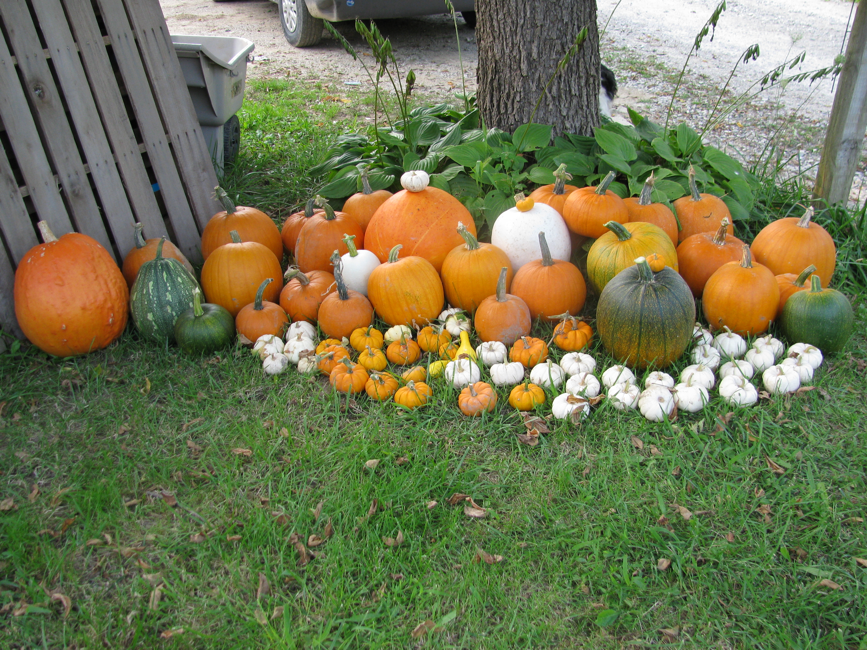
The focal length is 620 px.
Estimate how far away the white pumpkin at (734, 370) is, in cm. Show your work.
Edges: (718, 371), (754, 372)
Physical size: about 16.6 cm
Size in pixels = sqrt((754 - 718)^2 + (372 - 371)^2) = 36 px
Distance from the camera = focal length * physical size / size in pixels = 620 * 16.6 / 36 = 285.9 cm
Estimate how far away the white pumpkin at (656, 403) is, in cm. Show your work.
Edges: (655, 384), (655, 421)
Physical size: about 16.2 cm
Size in pixels = 421 - 384 = 37 px
Distance from the camera = focal length * physical size / size in pixels = 620 * 16.2 / 37 = 271.5 cm
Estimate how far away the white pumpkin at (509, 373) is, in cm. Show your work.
Edges: (490, 373), (524, 373)
Physical size: about 16.0 cm
Size in pixels = 524 - 490 = 34 px
Distance from the camera = focal length * physical size / size in pixels = 620 * 16.0 / 34 = 291.8 cm
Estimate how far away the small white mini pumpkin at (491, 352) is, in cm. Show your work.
Edges: (476, 352), (507, 352)
Physical size: about 15.3 cm
Size in pixels = 507 - 476 = 31 px
Distance from the camera = focal length * physical size / size in pixels = 620 * 15.3 / 31 = 306.0 cm
